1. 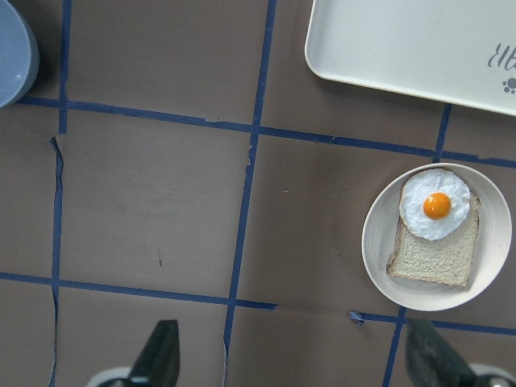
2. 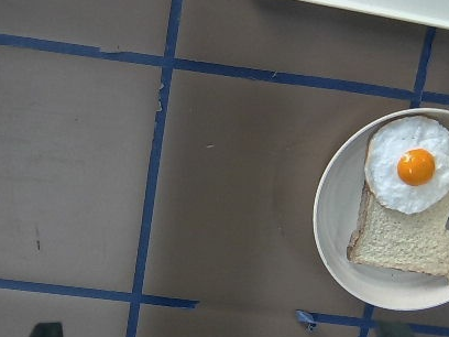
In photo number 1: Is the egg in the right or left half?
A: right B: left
A: right

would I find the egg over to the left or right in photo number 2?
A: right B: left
A: right

